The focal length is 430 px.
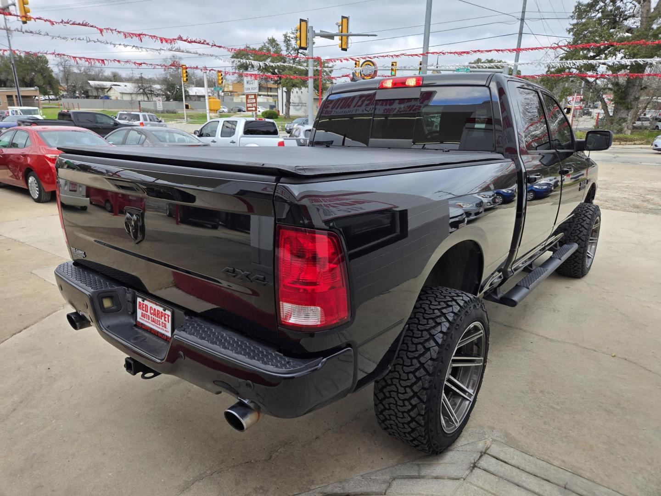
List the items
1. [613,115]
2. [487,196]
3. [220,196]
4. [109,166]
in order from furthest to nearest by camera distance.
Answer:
[613,115] → [487,196] → [109,166] → [220,196]

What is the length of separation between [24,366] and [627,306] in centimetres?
539

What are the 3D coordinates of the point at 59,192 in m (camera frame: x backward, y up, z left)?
(-2.62, 0.34, 1.64)

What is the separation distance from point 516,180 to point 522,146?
33cm

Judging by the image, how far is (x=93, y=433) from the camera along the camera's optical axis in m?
2.51

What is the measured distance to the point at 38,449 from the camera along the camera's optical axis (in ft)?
7.83

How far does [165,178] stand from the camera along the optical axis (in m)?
1.85

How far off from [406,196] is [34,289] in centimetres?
441

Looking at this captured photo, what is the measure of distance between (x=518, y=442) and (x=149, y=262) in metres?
2.21

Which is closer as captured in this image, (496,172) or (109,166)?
(109,166)

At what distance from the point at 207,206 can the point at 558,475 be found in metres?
2.16

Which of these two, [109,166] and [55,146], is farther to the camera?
[55,146]

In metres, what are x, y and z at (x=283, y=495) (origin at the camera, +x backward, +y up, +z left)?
(-2.10, -1.20, 0.23)

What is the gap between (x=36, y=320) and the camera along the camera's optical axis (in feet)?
12.8

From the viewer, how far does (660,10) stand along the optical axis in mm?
32969

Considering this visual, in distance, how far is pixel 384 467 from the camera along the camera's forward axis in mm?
2271

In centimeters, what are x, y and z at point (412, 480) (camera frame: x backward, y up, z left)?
(-217, -117, -41)

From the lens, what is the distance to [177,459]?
91.4 inches

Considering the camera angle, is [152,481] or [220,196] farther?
[152,481]

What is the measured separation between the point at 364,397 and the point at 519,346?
4.94ft

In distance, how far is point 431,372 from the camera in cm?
204

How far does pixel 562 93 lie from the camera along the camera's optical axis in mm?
41281

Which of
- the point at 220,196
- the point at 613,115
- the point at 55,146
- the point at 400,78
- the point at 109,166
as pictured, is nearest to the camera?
the point at 220,196
